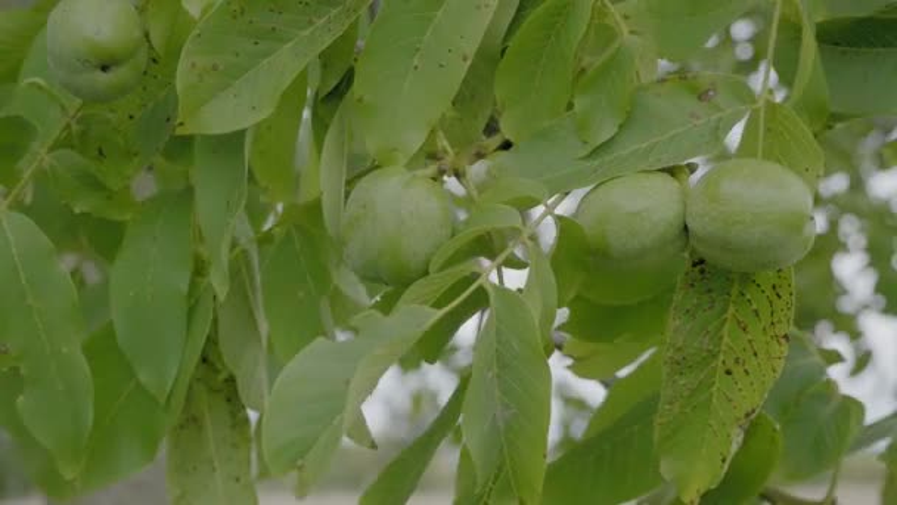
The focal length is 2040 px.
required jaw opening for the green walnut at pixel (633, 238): 4 centimeters
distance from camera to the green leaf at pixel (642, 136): 77 centimeters
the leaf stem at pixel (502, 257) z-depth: 76 centimeters
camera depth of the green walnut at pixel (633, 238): 74 centimeters
